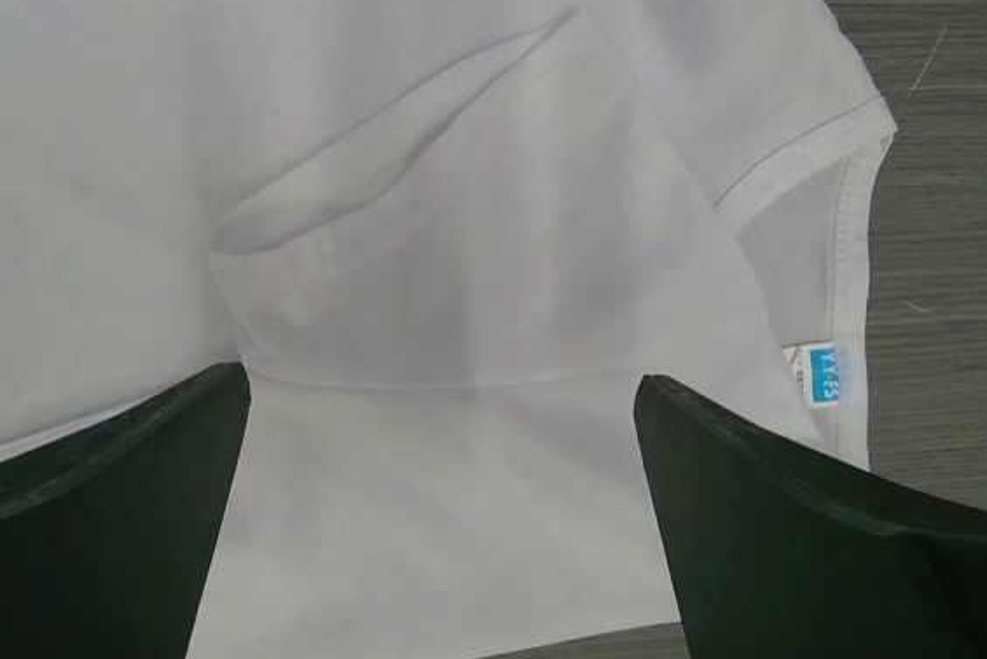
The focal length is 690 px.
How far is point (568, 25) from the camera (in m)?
0.245
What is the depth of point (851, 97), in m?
0.258
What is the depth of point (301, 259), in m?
0.240
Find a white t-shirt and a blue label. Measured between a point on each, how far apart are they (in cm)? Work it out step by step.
White t-shirt: pixel (503, 154), depth: about 24.6 cm
Blue label: pixel (821, 359), depth: about 26.3 cm
Gap across the image: about 14.5 cm
Depth gap = 26.3 - 24.6 = 1.7 cm
Distance = sqrt(gap across the image^2 + depth gap^2) = sqrt(14.5^2 + 1.7^2) = 14.6 cm
